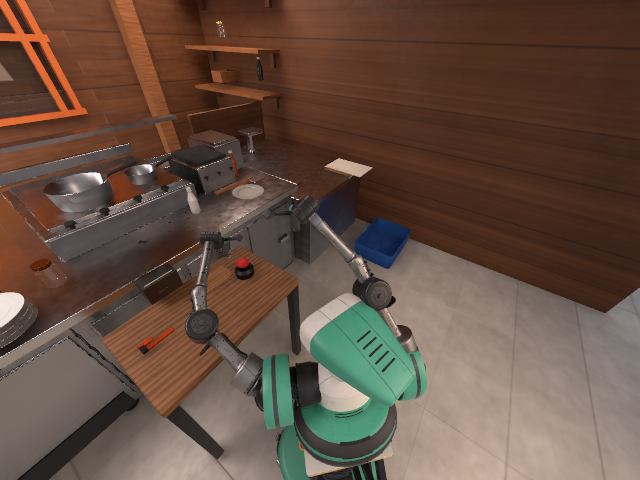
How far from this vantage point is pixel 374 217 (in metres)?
3.210

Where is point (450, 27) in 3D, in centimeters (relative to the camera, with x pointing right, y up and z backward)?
(101.4, 165.1, -188.4)

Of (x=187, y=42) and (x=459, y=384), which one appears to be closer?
(x=459, y=384)

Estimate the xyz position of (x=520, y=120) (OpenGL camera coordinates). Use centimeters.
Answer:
(159.4, 95.0, -192.9)

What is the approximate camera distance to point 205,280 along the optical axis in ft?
2.738

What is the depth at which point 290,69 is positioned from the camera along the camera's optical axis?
2815 mm

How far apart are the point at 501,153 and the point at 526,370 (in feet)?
5.791

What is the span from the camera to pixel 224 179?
6.318ft

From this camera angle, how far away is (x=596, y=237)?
2.031m

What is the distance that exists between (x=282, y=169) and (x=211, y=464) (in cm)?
231.4

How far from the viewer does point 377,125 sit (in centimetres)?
257.9

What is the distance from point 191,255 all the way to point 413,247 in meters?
2.411

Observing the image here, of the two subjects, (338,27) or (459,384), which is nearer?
(459,384)

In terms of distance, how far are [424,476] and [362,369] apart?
4.661 feet

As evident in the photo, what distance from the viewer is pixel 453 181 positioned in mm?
2437

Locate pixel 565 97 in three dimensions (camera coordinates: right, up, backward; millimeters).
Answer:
(1755, 1019, -1734)

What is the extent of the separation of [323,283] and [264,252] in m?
0.738

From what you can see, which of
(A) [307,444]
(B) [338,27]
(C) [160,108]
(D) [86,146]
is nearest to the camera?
(A) [307,444]

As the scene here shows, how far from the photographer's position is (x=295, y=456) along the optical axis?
4.063 ft

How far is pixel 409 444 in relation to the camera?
4.893ft

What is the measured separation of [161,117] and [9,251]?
1.546 metres

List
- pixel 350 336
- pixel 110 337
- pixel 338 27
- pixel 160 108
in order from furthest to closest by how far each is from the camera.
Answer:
pixel 160 108
pixel 338 27
pixel 110 337
pixel 350 336

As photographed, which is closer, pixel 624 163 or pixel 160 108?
pixel 624 163
